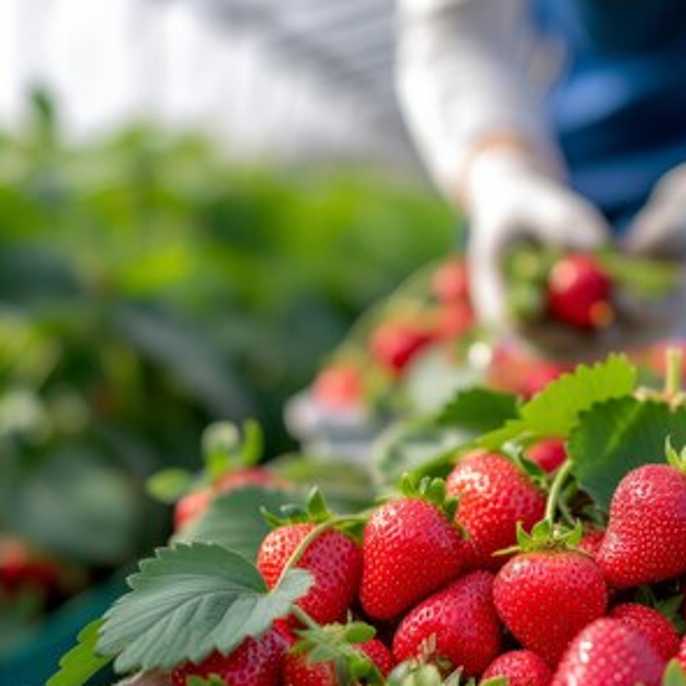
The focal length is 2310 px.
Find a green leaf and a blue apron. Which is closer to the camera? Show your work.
Green leaf: at (193, 608), depth: about 73.1 cm
Blue apron: at (684, 105), depth: about 163.2 cm
Depths: 73.1 < 163.2
Answer: green leaf
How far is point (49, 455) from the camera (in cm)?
161.9
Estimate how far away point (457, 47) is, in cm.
141.8
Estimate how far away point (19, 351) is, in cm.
171.5
